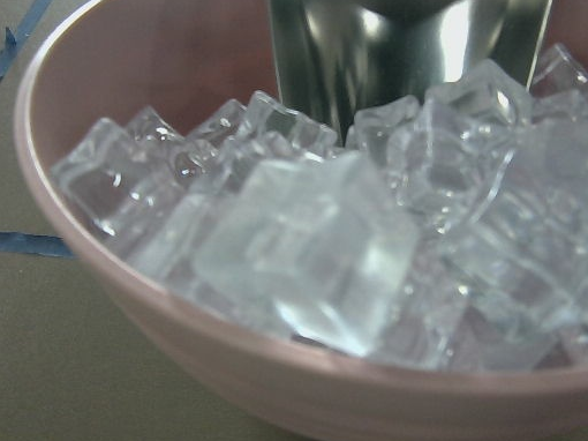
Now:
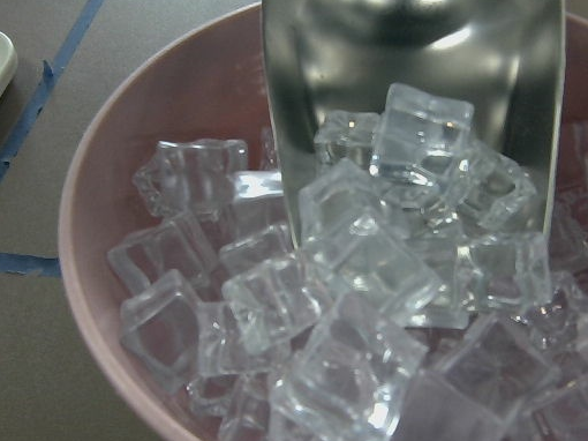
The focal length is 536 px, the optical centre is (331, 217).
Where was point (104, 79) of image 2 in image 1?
hidden
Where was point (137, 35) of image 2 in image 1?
hidden
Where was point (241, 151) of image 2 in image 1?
moved
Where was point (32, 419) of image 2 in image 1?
out of view
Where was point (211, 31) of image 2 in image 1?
out of view
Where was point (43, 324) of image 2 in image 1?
out of view
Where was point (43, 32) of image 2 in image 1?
out of view
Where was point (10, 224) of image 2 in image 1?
out of view
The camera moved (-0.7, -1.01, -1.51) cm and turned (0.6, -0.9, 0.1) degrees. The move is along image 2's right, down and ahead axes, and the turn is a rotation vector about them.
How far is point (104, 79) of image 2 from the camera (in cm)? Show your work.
Same point in image 1: hidden, so can't triangulate
Estimated depth ≈ 32.3 cm
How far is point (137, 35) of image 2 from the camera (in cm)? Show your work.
Same point in image 1: hidden, so can't triangulate
Estimated depth ≈ 34.7 cm
